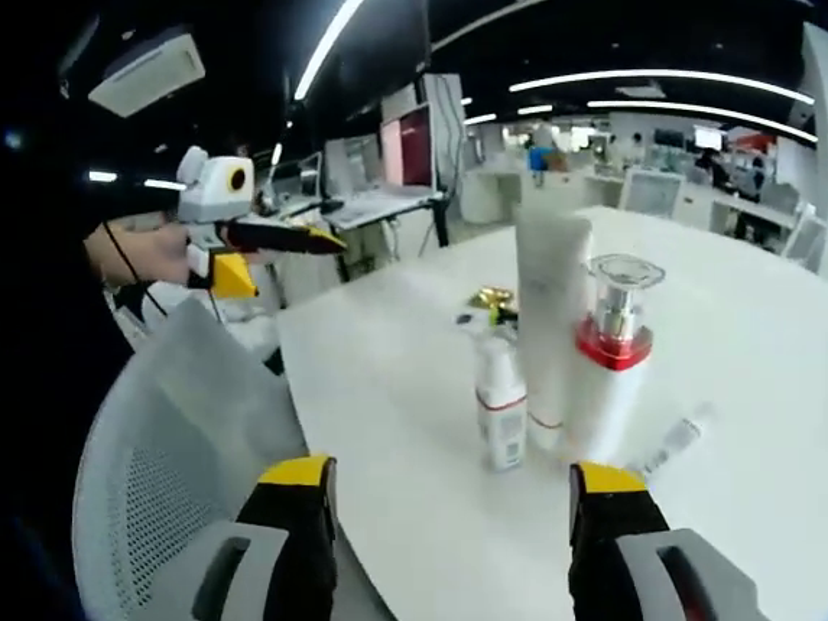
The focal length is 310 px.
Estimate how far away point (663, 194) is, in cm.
140.1
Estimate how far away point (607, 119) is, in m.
4.137
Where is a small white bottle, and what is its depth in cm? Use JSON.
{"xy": [499, 380], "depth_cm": 17.3}
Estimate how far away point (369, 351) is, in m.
0.399
